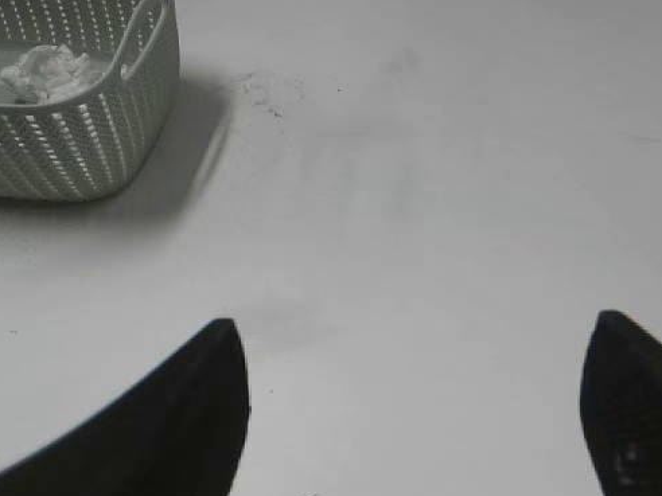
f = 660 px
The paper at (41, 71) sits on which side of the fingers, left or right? left
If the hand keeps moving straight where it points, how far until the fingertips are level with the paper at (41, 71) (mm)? 325mm
